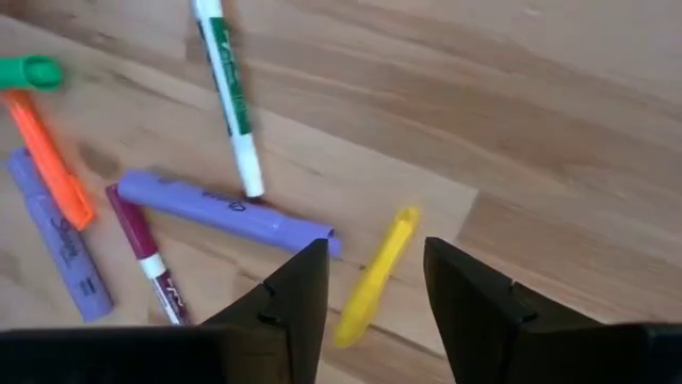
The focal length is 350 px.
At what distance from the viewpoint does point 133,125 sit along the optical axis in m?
0.184

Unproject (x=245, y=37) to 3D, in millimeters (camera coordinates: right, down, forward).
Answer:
(-43, -66, 147)

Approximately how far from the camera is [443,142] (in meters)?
0.137

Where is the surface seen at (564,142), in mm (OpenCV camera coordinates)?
(78, -18, 124)

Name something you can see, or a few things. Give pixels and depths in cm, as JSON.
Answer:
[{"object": "yellow marker", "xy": [373, 280], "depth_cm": 16.0}]

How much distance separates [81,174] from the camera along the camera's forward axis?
0.695 ft

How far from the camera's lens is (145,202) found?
17.8 centimetres

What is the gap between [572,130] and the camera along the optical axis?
0.122 metres

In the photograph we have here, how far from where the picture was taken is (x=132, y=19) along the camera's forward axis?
0.530ft

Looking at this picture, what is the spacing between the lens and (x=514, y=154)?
130 millimetres

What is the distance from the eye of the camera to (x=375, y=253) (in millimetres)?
165

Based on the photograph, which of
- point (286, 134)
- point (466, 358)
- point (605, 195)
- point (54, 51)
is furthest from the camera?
point (54, 51)

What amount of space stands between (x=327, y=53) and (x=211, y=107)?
0.065 metres

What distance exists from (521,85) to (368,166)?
0.216 ft

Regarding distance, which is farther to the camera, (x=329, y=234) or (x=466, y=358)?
(x=329, y=234)

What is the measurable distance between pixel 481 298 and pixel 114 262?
0.816 feet

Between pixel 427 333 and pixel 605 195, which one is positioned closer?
pixel 605 195

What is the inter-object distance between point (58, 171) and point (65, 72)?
0.197 feet
